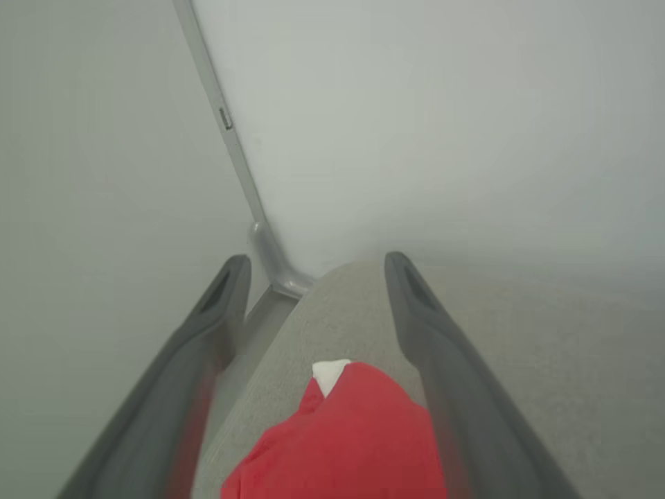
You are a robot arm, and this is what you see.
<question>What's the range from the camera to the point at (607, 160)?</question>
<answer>37.4 cm.</answer>
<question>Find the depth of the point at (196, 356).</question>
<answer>7.2 cm.</answer>
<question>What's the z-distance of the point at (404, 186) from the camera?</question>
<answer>53.1 cm.</answer>
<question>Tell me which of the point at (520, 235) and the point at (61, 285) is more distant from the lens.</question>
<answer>The point at (520, 235).</answer>
